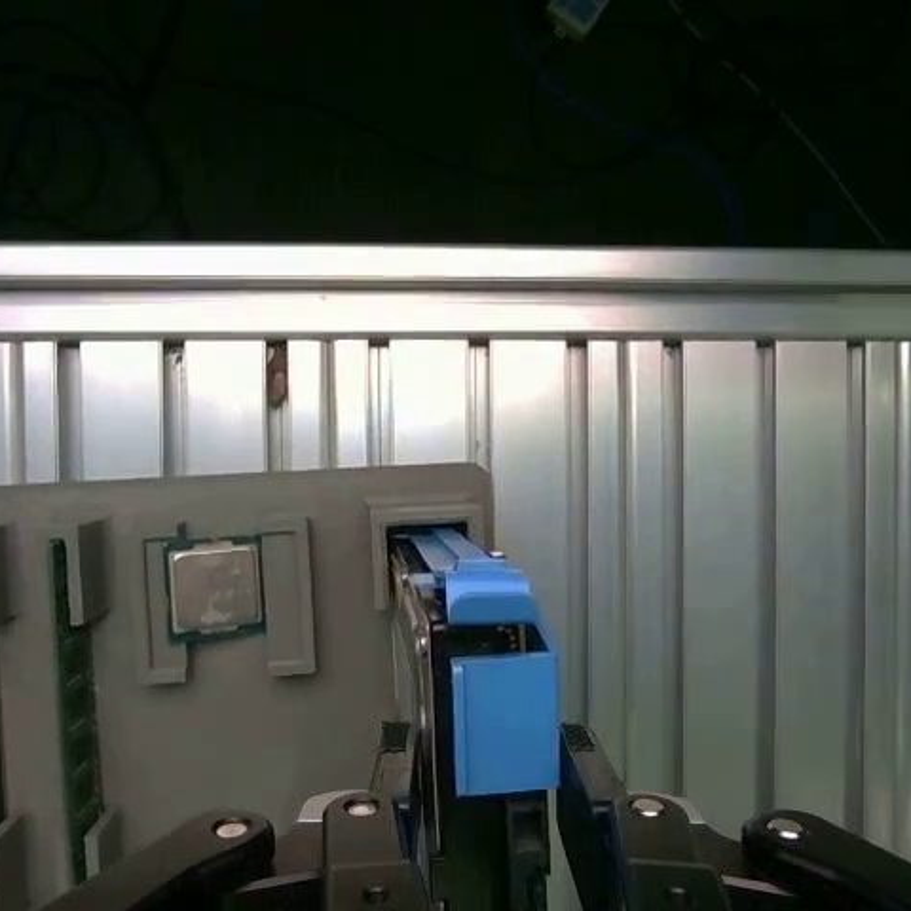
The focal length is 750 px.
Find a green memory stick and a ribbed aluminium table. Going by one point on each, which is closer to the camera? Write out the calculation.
Green memory stick: pixel (76, 706), depth ≈ 26.5 cm
Ribbed aluminium table: pixel (786, 568), depth ≈ 30.9 cm
Compare the depths: 26.5 < 30.9
Closer to the camera: green memory stick
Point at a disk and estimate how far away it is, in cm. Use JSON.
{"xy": [483, 653], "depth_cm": 13.8}
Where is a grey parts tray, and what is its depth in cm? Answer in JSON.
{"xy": [29, 515], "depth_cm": 27.5}
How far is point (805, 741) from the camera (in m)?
0.310
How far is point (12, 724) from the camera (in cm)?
27.8
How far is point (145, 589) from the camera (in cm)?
27.3
